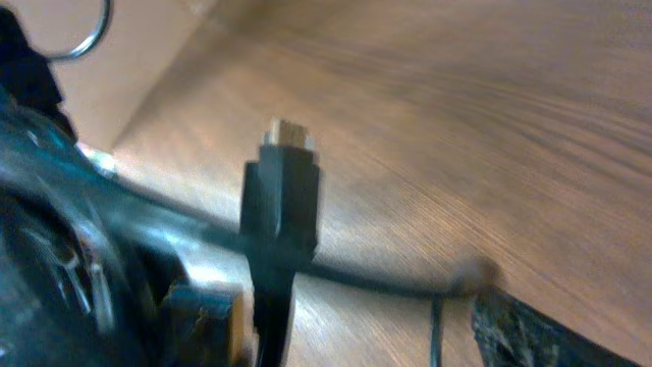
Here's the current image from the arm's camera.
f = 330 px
Say which is more distant from the camera: the spot at pixel <88, 85> or the spot at pixel <345, 208>.
The spot at pixel <88, 85>.
Say which is more distant from the camera: the spot at pixel <400, 29> or the spot at pixel <555, 33>.
The spot at pixel <400, 29>.
Say which is more distant from the camera: the spot at pixel <350, 189> or the spot at pixel <248, 134>.
The spot at pixel <248, 134>.
distance camera the spot at pixel <211, 171>
[inches]
~18.4 inches.
how far the spot at pixel <400, 29> from the spot at pixel <88, 85>
[inches]
~27.4 inches.
